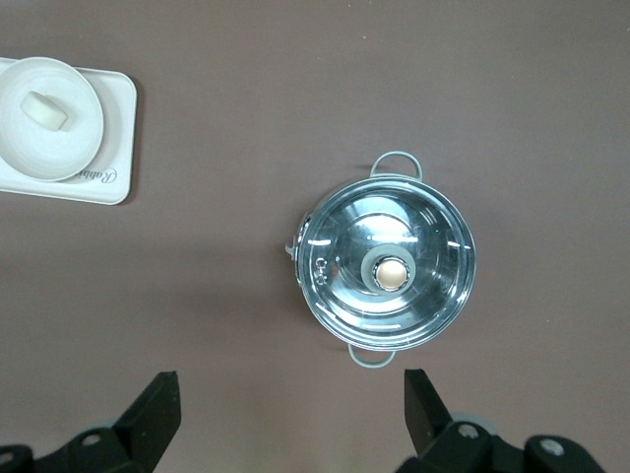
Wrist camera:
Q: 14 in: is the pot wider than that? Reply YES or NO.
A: NO.
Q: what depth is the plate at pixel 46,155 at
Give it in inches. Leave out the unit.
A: 25.7
